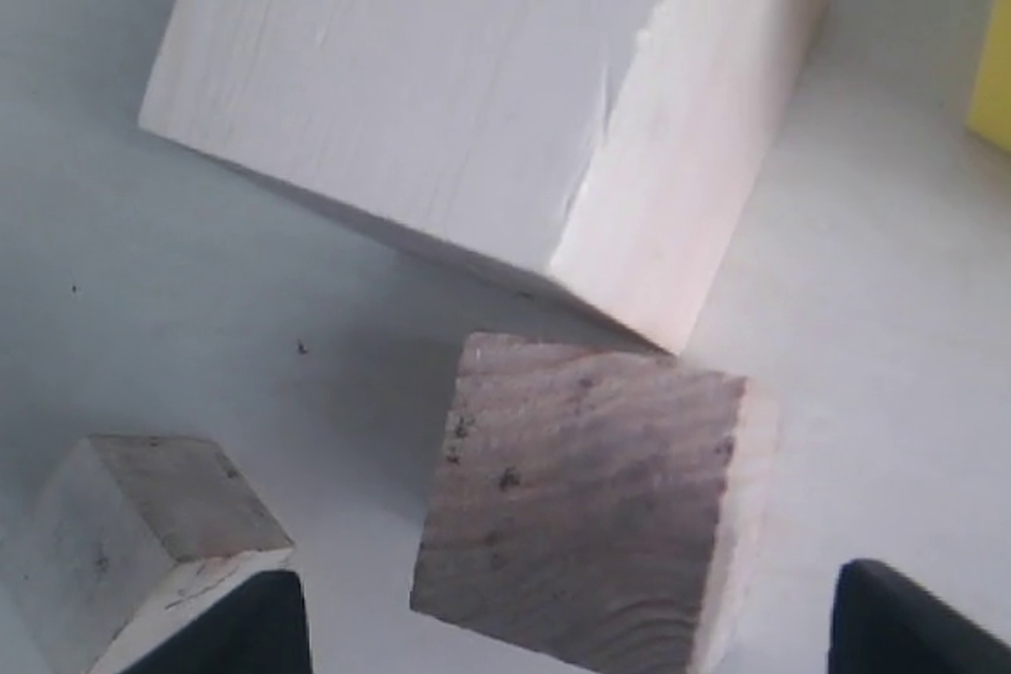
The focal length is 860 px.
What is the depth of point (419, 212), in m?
0.12
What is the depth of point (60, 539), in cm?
19.0
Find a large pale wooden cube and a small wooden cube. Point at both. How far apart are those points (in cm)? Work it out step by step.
Large pale wooden cube: pixel (568, 148), depth: about 11.2 cm
Small wooden cube: pixel (600, 500), depth: about 13.5 cm
Difference in the image plane: about 4.9 cm
Depth difference = 13.5 - 11.2 = 2.3 cm
Distance = sqrt(difference in the image plane^2 + depth difference^2) = sqrt(4.9^2 + 2.3^2) = 5.4 cm
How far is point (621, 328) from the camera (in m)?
0.16
